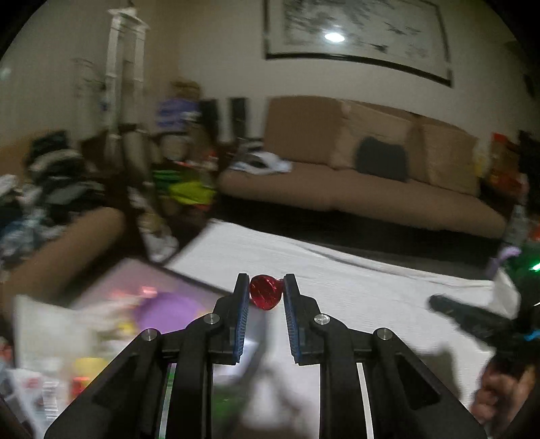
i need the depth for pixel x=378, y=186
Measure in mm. 1001 millimetres
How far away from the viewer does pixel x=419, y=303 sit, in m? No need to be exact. 0.33 metres
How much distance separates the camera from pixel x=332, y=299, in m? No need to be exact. 0.38 metres
